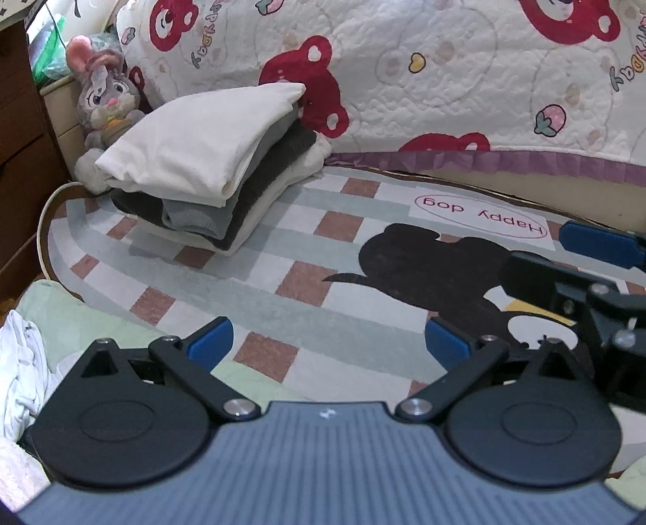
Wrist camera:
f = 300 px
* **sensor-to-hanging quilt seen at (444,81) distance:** 461mm.
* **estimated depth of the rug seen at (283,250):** 457mm.
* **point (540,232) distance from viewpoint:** 458mm.
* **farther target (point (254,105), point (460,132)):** Point (460,132).
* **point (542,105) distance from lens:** 402mm.
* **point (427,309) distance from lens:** 364mm.
